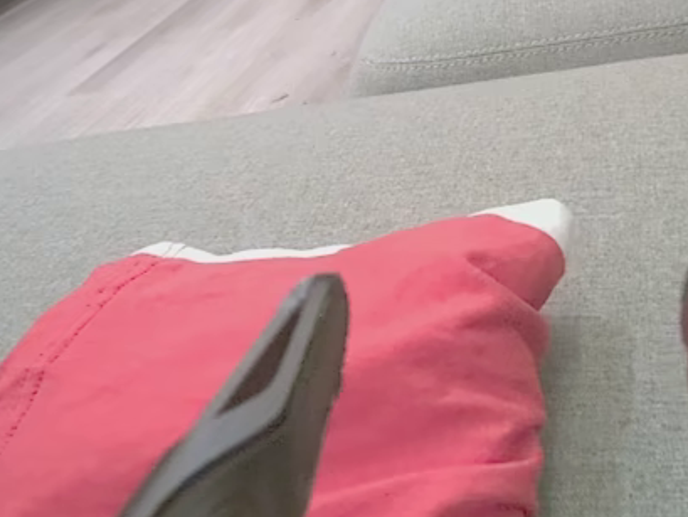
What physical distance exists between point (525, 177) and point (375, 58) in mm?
357

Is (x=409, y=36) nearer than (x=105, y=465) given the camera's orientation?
No

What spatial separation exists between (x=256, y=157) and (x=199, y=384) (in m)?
0.222

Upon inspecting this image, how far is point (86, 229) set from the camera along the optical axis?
0.414 meters

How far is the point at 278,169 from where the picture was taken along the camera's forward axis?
0.413 metres

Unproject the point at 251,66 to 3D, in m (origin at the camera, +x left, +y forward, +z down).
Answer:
(0.188, 1.785, -0.402)

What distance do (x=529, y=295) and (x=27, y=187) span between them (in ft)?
1.164

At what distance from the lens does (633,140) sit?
1.103 ft

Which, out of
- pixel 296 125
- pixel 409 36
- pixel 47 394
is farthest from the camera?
pixel 409 36

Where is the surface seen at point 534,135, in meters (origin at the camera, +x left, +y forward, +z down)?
(-0.086, 0.367, -0.056)

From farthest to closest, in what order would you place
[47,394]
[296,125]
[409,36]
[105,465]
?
1. [409,36]
2. [296,125]
3. [47,394]
4. [105,465]

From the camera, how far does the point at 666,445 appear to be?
0.688ft

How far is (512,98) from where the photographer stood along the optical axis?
0.418m

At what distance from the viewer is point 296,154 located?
0.424 m

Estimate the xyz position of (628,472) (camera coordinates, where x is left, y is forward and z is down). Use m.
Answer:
(-0.073, 0.208, 0.056)

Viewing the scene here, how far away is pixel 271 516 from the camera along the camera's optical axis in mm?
87

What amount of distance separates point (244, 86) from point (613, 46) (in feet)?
3.913

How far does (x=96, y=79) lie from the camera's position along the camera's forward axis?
6.545 feet

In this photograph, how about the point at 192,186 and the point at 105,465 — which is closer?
the point at 105,465

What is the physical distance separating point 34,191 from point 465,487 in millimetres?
369

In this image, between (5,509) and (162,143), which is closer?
(5,509)

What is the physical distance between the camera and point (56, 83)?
6.729 feet

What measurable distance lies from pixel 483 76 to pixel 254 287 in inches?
15.84
